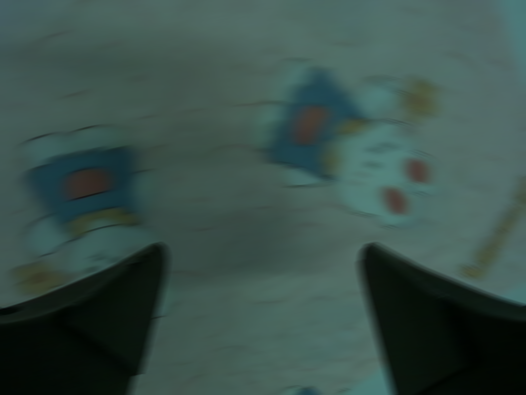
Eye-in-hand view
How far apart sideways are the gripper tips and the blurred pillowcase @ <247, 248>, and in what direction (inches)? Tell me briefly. Probably 0.5 in left.
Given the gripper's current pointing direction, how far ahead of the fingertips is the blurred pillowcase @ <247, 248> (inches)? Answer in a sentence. That'd be 1.5 in.
